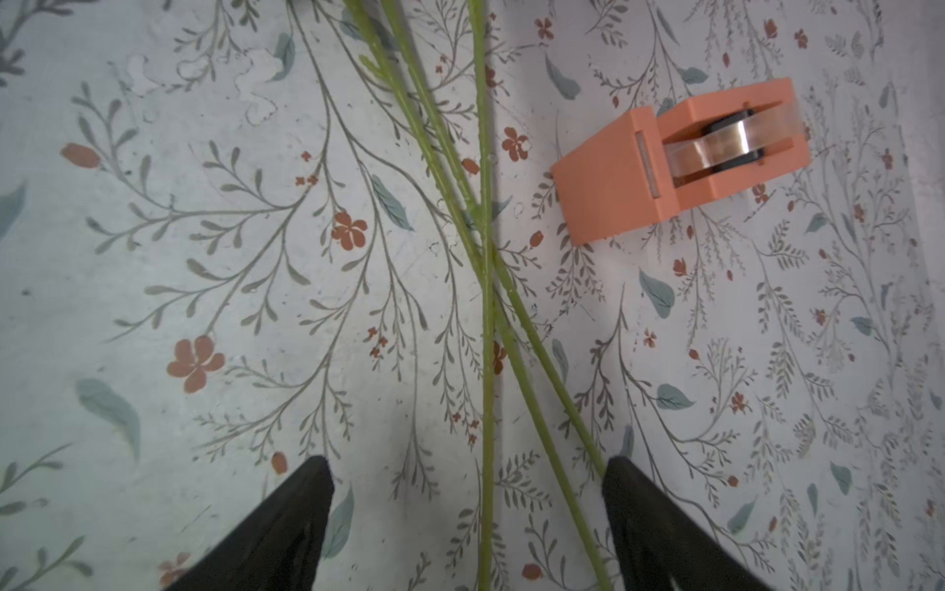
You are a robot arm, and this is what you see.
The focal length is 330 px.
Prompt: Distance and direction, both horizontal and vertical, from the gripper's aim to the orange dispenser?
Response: Adjust 7.6 centimeters right and 7.0 centimeters up.

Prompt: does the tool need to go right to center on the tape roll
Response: Yes

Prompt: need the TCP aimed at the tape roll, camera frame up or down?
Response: Needs to go up.

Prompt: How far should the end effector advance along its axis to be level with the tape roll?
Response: Something like 9.4 centimeters.

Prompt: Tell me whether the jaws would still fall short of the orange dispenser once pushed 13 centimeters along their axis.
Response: No

